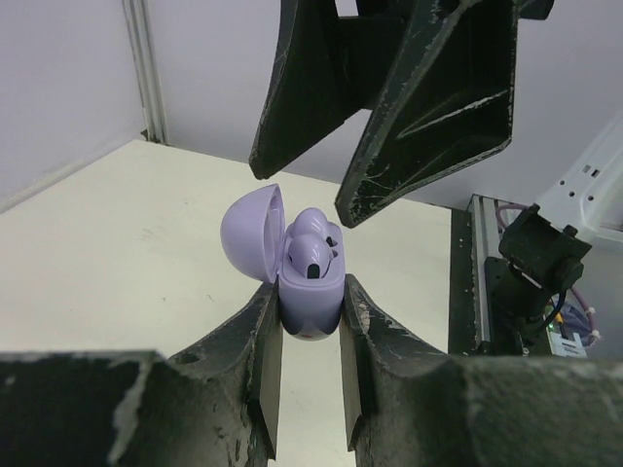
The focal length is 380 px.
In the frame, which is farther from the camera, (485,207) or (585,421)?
(485,207)

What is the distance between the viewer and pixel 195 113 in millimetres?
850

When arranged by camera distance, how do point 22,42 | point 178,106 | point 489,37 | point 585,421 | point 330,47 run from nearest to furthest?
point 585,421
point 489,37
point 330,47
point 22,42
point 178,106

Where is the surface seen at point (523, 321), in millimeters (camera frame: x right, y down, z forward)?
(268, 116, 492)

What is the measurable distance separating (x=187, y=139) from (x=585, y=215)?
799mm

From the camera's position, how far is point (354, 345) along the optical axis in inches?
3.50

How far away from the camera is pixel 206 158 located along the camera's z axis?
0.804m

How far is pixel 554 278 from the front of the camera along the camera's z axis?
17.37 inches

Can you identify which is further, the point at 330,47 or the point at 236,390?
the point at 330,47

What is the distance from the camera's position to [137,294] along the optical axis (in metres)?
0.489

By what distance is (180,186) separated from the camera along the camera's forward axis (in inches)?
27.81

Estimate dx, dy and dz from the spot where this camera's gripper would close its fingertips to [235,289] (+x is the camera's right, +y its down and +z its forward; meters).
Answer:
(-0.109, 0.057, 0.364)

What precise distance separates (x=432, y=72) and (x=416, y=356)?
102 millimetres

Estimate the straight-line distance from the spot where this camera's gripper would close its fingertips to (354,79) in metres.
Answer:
0.119

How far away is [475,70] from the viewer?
0.146 m

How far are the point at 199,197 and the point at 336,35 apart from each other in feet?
1.778

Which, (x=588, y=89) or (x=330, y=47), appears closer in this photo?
(x=330, y=47)

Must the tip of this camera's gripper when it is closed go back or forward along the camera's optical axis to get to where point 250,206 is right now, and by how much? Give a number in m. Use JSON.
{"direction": "back", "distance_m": 0.033}

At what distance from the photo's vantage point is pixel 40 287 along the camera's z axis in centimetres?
48.2

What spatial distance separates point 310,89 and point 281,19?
0.034 meters

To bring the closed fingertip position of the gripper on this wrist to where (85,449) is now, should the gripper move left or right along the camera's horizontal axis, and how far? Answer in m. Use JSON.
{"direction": "left", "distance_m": 0.016}

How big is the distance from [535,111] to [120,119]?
0.812 meters

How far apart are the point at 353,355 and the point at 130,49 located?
2.922 ft

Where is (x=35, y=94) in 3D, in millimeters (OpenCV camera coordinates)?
(-459, -224, 611)

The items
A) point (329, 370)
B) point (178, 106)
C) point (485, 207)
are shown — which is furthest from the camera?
point (178, 106)

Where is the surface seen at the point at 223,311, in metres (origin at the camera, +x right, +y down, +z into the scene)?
(-0.119, 0.100, 0.479)

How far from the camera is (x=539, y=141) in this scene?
684 mm
